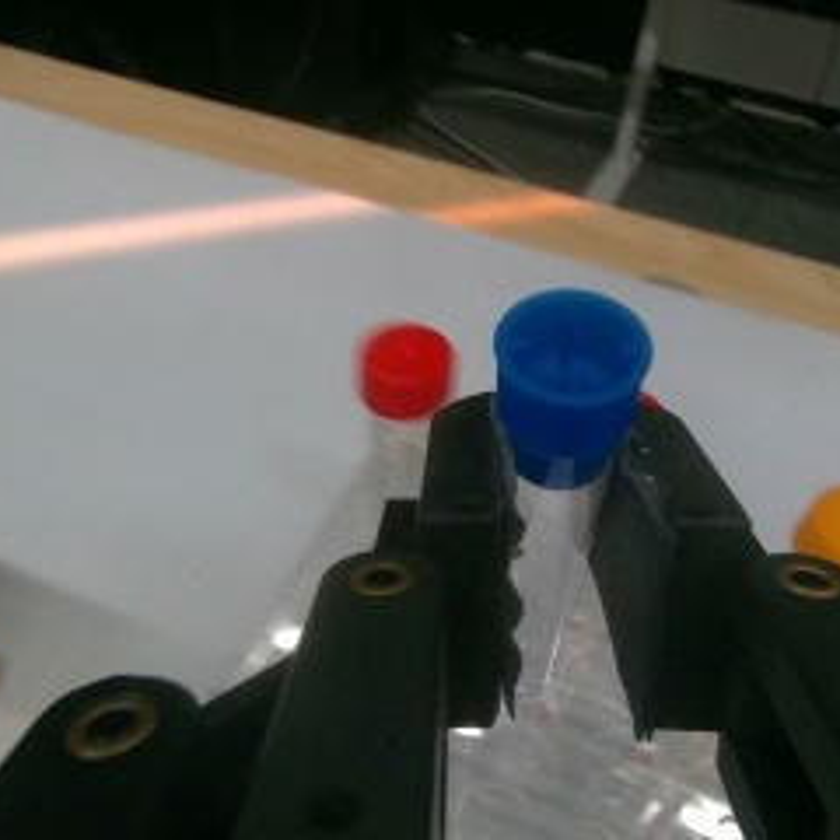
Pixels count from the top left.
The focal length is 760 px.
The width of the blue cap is 0.012 m.
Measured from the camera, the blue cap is 0.069 m away.
